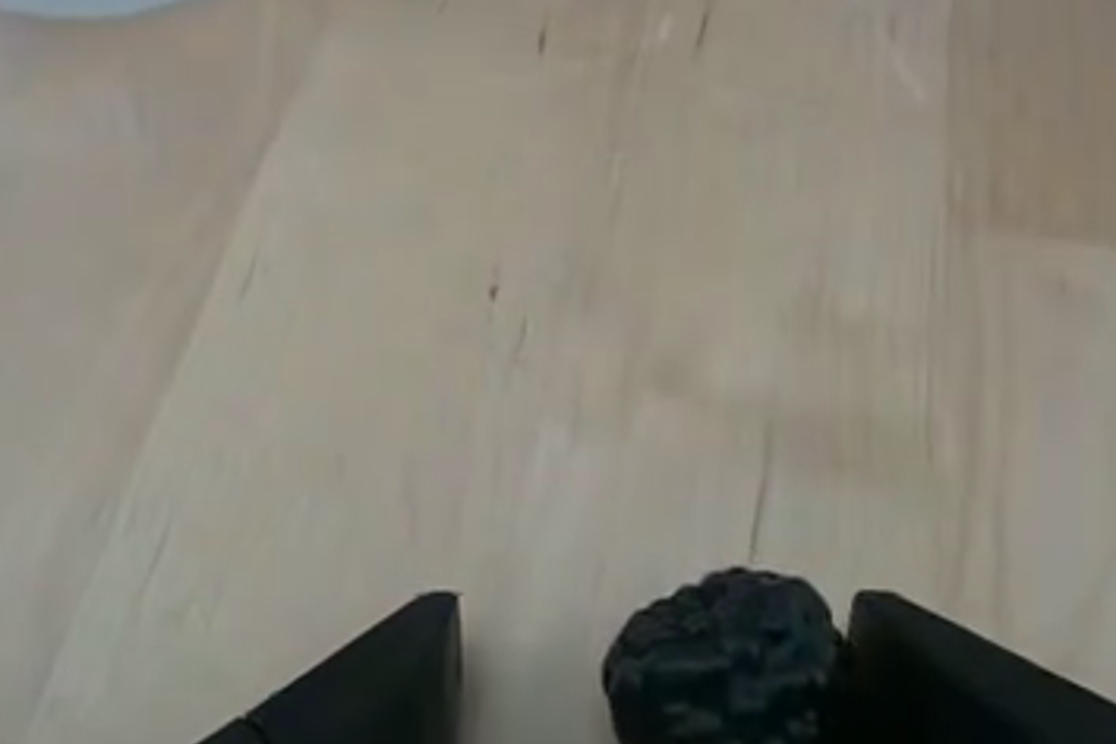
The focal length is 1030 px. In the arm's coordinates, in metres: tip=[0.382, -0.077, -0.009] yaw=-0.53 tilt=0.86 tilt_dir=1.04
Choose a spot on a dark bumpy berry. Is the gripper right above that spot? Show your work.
Dark bumpy berry: pixel (736, 698)
Going straight down, the gripper lands at: (633, 645)
Offset right in the picture ≈ 0.007 m
Offset up in the picture ≈ -0.011 m
Picture right, in the arm's axes = (cos(yaw), sin(yaw)) = (cos(-0.53), sin(-0.53)) = (0.863, -0.506)
Picture up, in the arm's axes = (-sin(yaw), cos(yaw)) = (0.506, 0.863)
Move = offset right × picture right + offset up × picture up = 0.007 × (0.863, -0.506) + (-0.011) × (0.506, 0.863) = (0.000, -0.013) m
Goal = tip + move = (0.382, -0.077) + (0.000, -0.013) = (0.382, -0.090) m
Length of the move = √(0.000² + (-0.013)²) = 0.013 m
Lined up (within 0.02 m)? 0.013 < 0.02, so yes
